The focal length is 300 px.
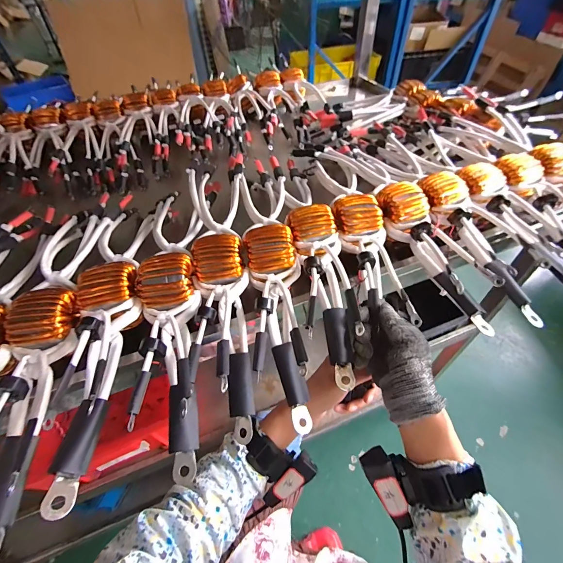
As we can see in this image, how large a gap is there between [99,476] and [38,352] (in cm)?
46.0

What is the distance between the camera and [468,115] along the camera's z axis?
2.064 feet

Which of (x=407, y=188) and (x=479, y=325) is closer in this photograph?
(x=479, y=325)

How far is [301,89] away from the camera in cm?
83.3

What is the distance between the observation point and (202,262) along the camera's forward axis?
0.371 m

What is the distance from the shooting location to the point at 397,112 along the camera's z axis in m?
0.676

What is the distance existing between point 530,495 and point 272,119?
202.9 centimetres

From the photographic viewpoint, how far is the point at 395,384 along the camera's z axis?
30.6cm

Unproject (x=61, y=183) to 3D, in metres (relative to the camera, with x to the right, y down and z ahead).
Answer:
(-0.463, -0.206, 0.630)

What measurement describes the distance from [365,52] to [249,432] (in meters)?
1.109

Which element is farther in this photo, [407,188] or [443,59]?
[443,59]

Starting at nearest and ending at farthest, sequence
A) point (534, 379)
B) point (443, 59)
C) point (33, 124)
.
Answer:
point (33, 124) < point (534, 379) < point (443, 59)

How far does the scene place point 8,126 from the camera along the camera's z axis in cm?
69.0

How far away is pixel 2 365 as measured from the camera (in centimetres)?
32.0

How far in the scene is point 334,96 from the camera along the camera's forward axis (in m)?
1.005

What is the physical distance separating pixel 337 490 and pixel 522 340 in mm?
1123

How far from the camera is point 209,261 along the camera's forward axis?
373 mm

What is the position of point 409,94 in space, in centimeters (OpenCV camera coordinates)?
(30.4, -44.4, 71.0)

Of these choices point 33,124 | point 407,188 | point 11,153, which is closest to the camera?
point 407,188

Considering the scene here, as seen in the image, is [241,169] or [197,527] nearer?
[197,527]

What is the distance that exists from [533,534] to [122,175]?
2.227 metres

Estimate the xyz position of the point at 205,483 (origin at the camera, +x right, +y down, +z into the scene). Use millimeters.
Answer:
(-85, 224, 331)

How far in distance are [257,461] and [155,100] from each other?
855 mm
